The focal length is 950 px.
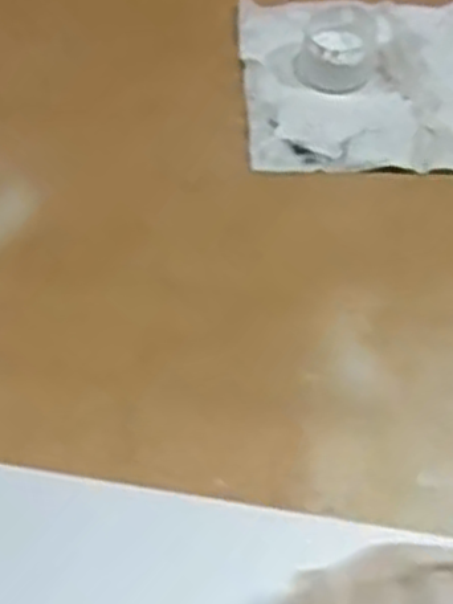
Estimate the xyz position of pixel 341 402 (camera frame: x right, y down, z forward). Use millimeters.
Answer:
(75, 65, 642)

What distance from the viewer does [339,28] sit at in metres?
0.80

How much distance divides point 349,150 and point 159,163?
154 mm

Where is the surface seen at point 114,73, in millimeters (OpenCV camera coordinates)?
(-99, -202, 819)

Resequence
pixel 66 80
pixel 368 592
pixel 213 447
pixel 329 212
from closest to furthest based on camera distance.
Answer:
pixel 368 592 < pixel 213 447 < pixel 329 212 < pixel 66 80

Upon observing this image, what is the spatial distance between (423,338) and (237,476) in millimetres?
161

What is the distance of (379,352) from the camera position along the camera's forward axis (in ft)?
2.16

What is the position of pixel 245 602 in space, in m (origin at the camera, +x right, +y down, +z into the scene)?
(0.008, 0.140, 0.465)

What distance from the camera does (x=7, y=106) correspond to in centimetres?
78.6

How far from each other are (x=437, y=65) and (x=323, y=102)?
110 millimetres

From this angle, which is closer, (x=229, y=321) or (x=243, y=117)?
(x=229, y=321)

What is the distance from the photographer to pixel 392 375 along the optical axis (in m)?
0.65

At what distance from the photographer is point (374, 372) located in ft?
2.13

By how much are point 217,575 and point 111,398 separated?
19.5cm

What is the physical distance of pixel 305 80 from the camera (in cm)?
81.3

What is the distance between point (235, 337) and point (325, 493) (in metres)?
0.12

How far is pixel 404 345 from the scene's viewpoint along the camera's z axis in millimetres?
664

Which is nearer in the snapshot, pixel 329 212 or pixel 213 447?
pixel 213 447

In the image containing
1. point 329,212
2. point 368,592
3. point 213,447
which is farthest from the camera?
point 329,212

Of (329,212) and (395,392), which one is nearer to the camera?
(395,392)

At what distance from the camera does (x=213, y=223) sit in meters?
0.71

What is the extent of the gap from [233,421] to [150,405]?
0.06 meters

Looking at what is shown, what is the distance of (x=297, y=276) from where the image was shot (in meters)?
0.69
